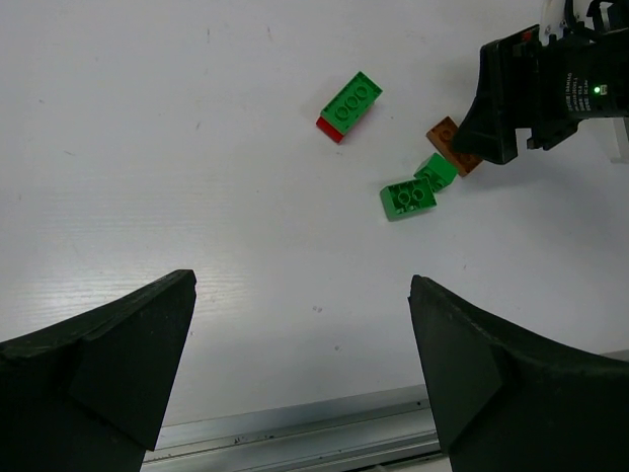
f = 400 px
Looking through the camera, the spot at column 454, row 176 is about 400 mm away.
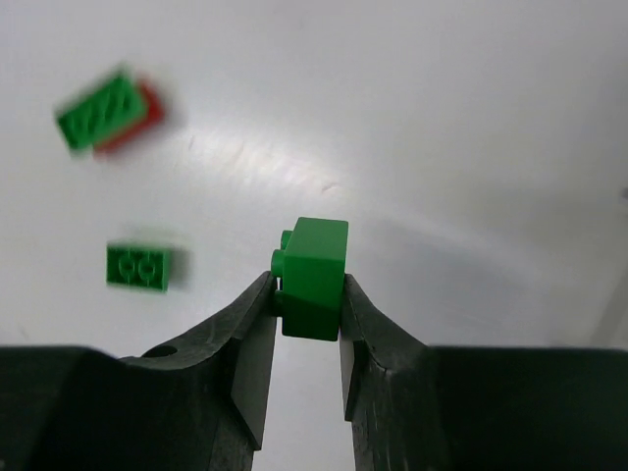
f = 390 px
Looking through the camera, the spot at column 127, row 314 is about 310 mm away.
